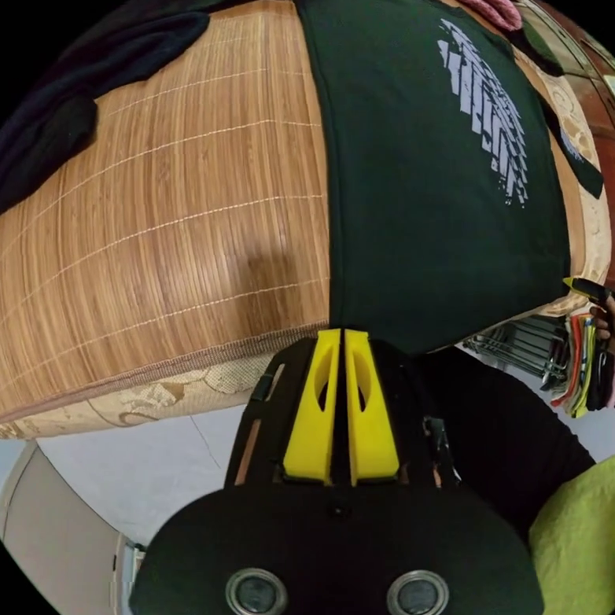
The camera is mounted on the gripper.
Measured in 3D, the distance from point (156, 330) to point (388, 159) is 29.1 cm.
Measured in 3D, the distance from point (202, 281) to point (342, 496) is 19.2 cm.
Measured in 3D, the distance from point (275, 281) to point (363, 519) is 18.6 cm.
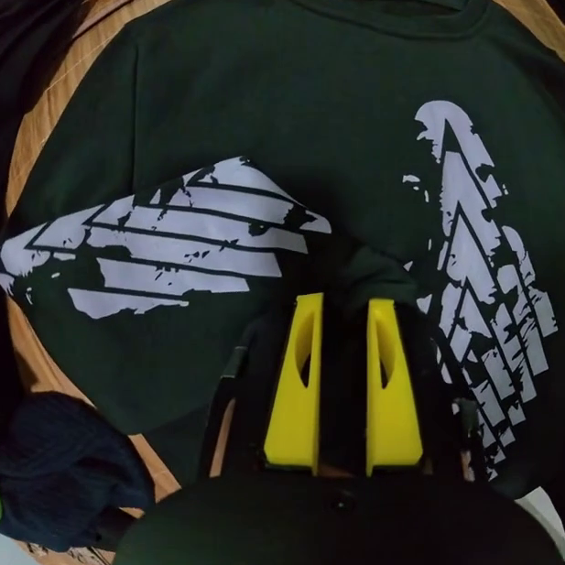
Measured in 3D, the distance from point (280, 130) to point (500, 318) is 26.2 cm.
Measured in 3D, the distance from point (526, 461) to point (291, 182) is 50.9 cm.
Measured in 3D, the distance from point (466, 327) to point (166, 190) is 27.7 cm.
